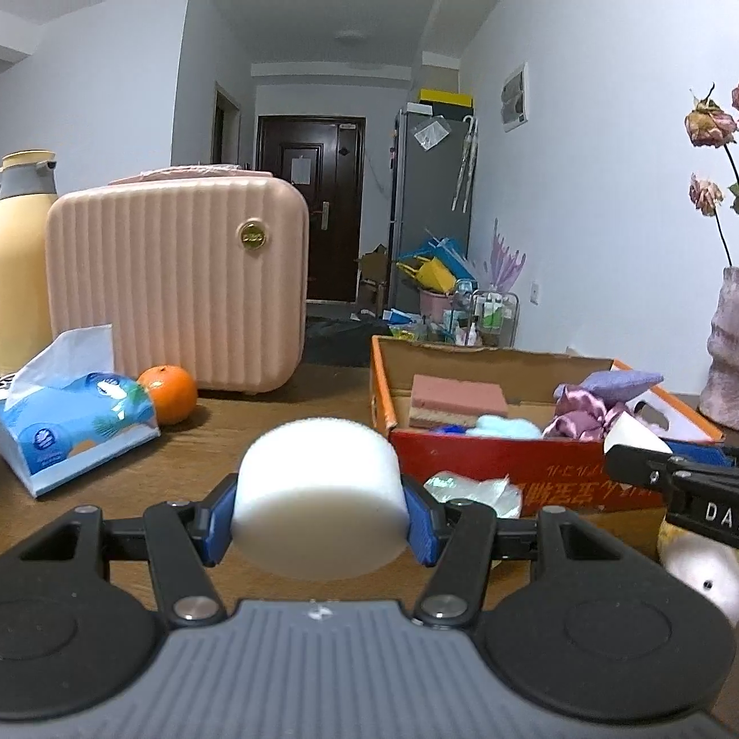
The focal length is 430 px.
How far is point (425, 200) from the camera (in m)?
2.748
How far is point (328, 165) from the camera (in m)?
4.292
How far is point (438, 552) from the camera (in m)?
0.099
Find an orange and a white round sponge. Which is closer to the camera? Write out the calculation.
Orange: pixel (170, 386), depth: about 38.5 cm
White round sponge: pixel (319, 493), depth: about 11.5 cm
Compare the depths: 11.5 < 38.5
Answer: white round sponge
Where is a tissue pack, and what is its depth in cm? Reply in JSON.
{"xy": [54, 435], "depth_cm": 27.4}
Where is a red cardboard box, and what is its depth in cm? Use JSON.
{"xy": [552, 470], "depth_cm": 26.8}
